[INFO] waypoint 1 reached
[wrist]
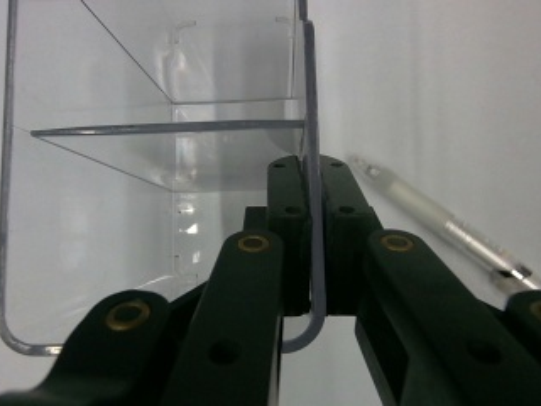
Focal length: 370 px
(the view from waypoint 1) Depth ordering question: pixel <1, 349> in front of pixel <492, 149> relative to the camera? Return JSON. {"answer": false}
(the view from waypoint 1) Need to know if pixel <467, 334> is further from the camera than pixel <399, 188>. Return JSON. {"answer": false}
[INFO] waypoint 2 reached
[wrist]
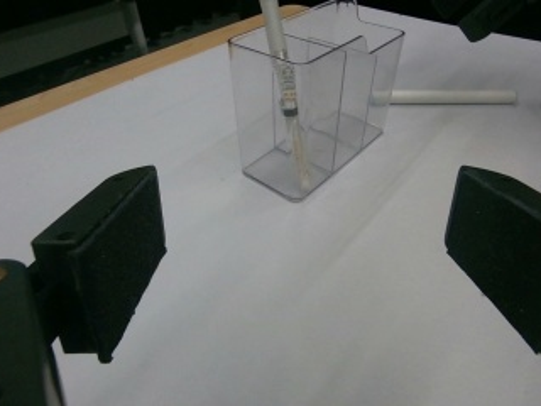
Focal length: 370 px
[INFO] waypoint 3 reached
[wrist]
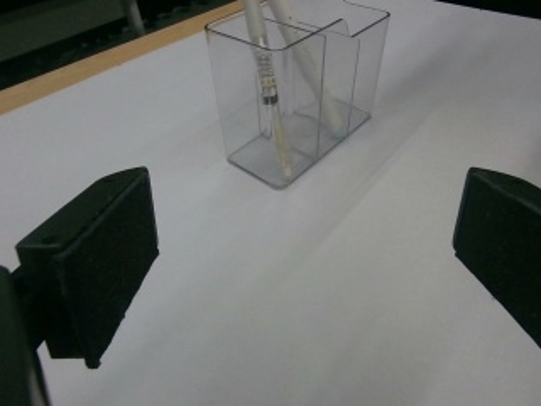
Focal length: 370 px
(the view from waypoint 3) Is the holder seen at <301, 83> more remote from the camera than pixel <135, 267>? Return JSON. {"answer": true}
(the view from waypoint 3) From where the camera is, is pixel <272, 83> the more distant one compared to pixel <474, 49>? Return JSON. {"answer": false}
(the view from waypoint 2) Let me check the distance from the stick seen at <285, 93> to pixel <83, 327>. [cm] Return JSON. {"answer_cm": 17}
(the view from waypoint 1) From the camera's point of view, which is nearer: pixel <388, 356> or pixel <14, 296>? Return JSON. {"answer": "pixel <388, 356>"}
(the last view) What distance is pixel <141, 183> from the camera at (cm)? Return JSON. {"answer_cm": 9}
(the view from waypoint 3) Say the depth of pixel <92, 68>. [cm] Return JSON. {"answer_cm": 45}
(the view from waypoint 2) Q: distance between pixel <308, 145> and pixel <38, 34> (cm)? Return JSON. {"answer_cm": 167}
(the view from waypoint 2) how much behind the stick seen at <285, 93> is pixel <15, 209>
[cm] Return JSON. {"answer_cm": 6}
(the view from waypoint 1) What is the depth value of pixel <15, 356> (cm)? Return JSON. {"answer_cm": 23}
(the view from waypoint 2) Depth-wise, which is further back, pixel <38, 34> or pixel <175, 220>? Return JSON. {"answer": "pixel <38, 34>"}
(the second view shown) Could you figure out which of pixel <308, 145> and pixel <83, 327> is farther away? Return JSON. {"answer": "pixel <308, 145>"}
